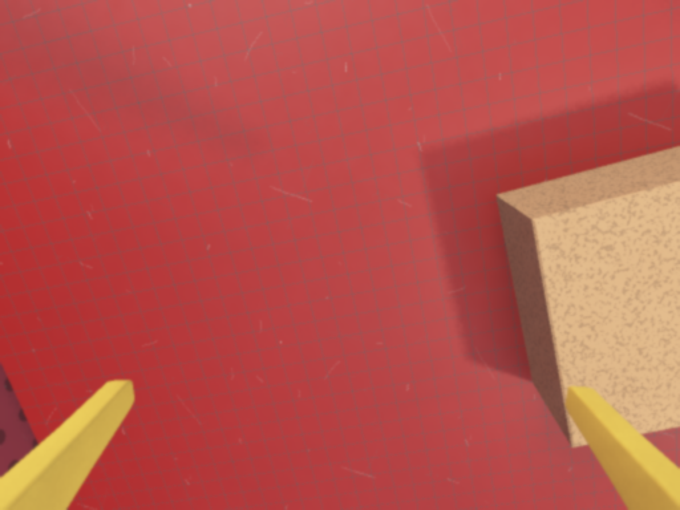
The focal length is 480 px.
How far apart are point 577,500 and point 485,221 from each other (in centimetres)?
16.2

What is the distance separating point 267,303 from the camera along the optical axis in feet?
0.752

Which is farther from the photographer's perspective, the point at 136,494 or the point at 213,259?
the point at 136,494

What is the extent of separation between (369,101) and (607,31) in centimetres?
9.6

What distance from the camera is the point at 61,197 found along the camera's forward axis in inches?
8.60

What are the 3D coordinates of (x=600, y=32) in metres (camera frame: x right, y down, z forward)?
(0.102, -0.087, 0.188)

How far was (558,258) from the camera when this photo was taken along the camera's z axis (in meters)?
0.167

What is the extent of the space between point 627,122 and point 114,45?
21.3cm

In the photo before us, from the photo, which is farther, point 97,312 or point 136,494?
point 136,494

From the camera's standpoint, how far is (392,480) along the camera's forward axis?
0.840ft

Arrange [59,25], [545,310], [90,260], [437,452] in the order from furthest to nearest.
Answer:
[437,452]
[90,260]
[59,25]
[545,310]

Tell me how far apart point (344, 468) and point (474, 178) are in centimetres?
16.3

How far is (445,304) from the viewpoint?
0.739 ft

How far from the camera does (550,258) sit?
0.167 meters

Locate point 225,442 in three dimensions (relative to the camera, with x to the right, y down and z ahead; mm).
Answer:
(-60, 99, 254)

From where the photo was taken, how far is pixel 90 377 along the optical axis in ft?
0.807

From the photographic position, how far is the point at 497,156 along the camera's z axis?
20.4 centimetres

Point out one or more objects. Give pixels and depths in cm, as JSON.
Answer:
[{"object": "box", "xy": [602, 287], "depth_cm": 16.9}]
